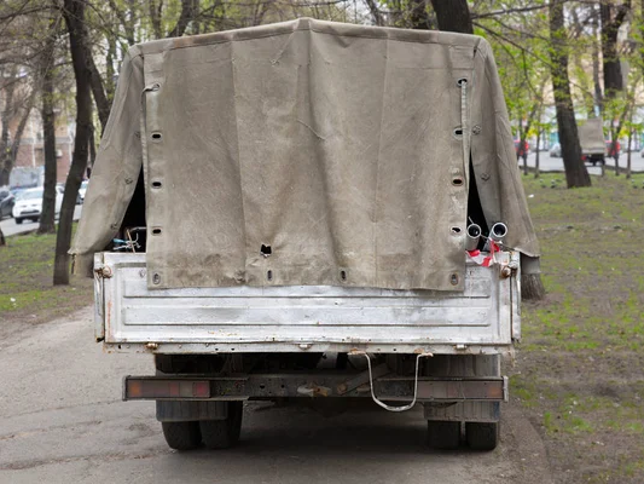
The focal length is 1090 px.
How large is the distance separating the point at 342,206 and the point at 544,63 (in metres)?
12.1

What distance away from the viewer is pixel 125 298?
663 cm

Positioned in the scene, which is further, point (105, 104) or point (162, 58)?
point (105, 104)

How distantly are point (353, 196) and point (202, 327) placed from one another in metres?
1.21

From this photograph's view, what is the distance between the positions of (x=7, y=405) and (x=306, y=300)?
449cm

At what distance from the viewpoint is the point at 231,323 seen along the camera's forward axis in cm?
658

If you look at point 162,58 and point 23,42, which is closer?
point 162,58

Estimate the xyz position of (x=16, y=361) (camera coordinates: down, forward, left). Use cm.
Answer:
(135, 1238, 345)

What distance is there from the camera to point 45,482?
23.0 feet

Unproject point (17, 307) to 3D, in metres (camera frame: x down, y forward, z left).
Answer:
(1.04, 17.32, 4.81)

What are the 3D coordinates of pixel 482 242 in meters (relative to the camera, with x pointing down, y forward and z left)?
(0.00, 7.29, -1.07)

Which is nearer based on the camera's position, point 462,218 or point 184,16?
point 462,218

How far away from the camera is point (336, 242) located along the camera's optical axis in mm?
6652

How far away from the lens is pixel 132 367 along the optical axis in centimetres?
1145

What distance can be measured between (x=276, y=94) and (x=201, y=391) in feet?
6.28

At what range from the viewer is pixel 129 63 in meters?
6.96

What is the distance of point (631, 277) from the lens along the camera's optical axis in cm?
1604

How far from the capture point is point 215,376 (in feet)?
22.8

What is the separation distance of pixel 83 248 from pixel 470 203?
259 centimetres

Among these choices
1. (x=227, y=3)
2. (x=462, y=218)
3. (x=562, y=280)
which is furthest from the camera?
(x=227, y=3)

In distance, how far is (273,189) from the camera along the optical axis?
673 cm

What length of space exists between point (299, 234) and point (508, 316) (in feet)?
4.46

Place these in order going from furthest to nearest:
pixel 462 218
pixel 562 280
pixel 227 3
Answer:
pixel 227 3 → pixel 562 280 → pixel 462 218
